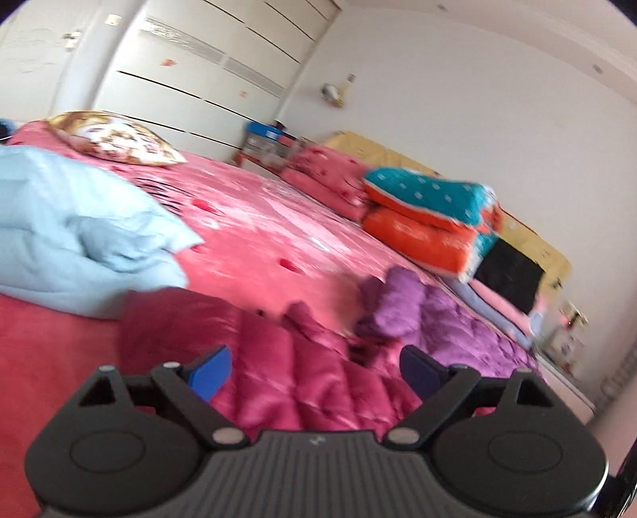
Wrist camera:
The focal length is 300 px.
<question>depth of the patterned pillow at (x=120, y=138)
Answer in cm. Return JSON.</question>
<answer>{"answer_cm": 52}</answer>
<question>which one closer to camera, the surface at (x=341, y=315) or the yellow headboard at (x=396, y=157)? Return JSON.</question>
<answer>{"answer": "surface at (x=341, y=315)"}</answer>
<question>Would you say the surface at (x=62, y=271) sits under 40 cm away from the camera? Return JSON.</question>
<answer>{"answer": true}</answer>
